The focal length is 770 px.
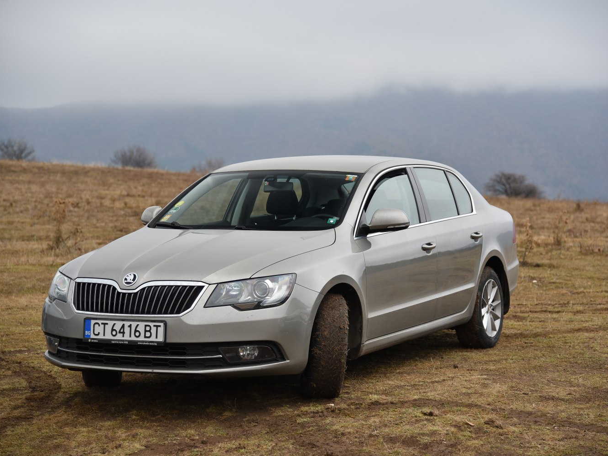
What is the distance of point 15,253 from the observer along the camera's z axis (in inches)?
608

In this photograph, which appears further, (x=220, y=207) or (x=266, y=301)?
(x=220, y=207)

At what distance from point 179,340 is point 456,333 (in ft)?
11.7

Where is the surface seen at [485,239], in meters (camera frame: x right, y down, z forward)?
(1.74, 0.11, 7.34)

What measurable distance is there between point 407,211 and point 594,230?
18.2 meters

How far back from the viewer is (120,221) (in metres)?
24.2

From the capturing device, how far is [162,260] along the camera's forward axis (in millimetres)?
5129

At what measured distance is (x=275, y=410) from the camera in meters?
5.16

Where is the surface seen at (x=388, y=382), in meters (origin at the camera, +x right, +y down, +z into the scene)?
(0.65, 1.19, 5.94)

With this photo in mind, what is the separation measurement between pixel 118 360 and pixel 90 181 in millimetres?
35415

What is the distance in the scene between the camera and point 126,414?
513 cm

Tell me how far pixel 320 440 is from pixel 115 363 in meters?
1.44

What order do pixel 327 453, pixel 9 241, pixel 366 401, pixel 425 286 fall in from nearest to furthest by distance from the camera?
pixel 327 453
pixel 366 401
pixel 425 286
pixel 9 241

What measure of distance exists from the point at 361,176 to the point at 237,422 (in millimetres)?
2256

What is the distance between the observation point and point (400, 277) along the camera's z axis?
19.7 ft

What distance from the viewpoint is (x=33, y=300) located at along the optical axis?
33.4 ft

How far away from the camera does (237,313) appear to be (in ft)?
15.7

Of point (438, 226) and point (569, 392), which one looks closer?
point (569, 392)

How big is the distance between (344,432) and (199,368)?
3.21ft

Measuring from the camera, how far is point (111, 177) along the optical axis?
136ft

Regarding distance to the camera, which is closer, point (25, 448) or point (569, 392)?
point (25, 448)

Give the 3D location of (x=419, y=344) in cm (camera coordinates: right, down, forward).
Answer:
(115, 116, 769)

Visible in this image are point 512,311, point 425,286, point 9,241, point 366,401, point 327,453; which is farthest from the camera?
point 9,241
